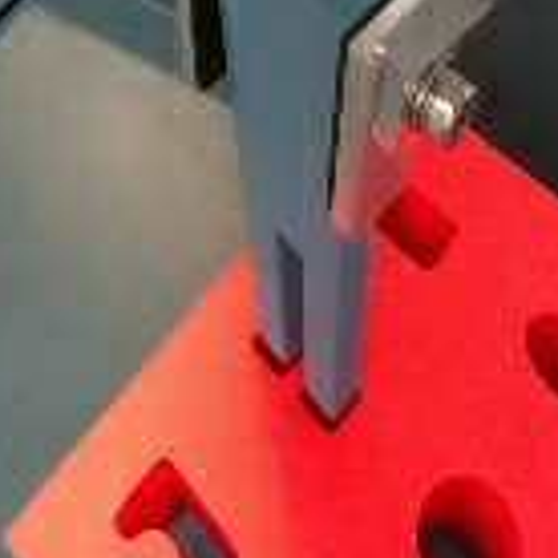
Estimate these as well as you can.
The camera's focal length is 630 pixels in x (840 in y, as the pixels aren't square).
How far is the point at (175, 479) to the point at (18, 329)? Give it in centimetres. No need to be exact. About 12 centimetres.
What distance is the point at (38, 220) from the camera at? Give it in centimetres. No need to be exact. About 34 centimetres.
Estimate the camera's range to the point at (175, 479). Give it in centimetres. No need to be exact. About 24 centimetres.
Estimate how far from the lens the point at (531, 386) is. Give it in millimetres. About 240 millimetres.
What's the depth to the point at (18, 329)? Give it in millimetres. About 316 millimetres.
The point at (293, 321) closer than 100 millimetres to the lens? No.
